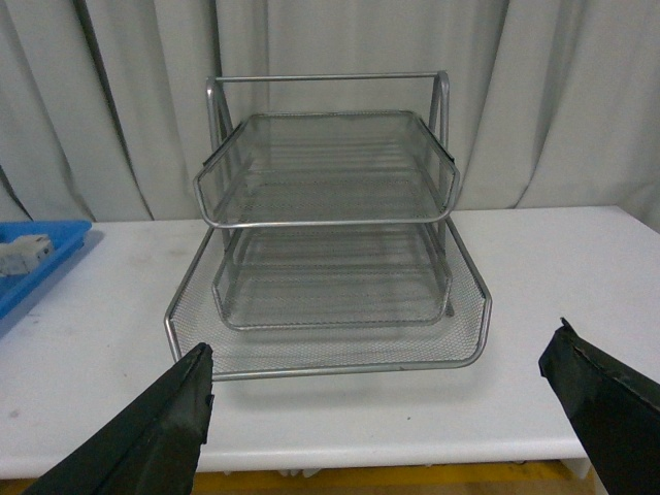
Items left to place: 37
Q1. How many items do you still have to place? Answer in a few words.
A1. 37 items

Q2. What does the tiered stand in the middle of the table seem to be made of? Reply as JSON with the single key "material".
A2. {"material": "metal mesh and metal tubing"}

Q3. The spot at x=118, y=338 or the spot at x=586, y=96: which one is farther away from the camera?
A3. It's the spot at x=586, y=96.

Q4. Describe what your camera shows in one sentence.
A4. A silver mesh rack with tiered baskets stands on a white table in front of pale curtains, with part of a blue tray at the left and two dark gripper fingers reaching in from the bottom corners.

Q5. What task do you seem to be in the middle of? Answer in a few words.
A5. Unclear; perhaps approaching the mesh rack

